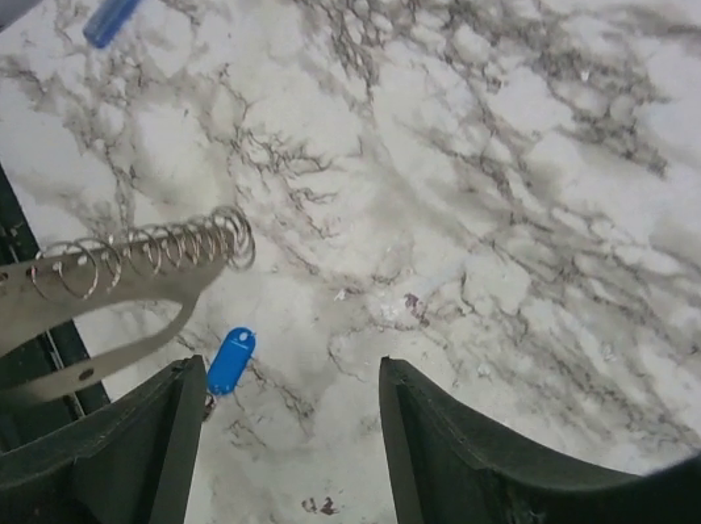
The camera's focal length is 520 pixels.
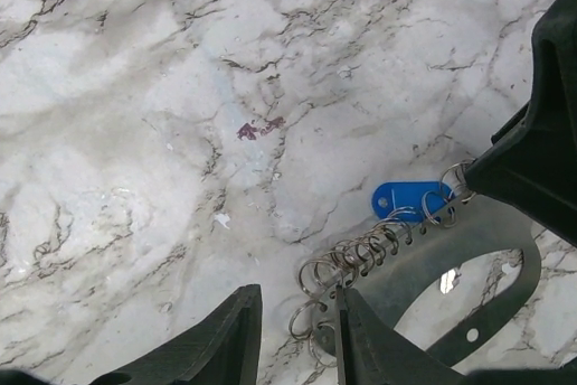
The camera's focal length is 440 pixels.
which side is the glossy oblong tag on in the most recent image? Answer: right
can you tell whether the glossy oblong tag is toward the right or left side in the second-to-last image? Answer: left
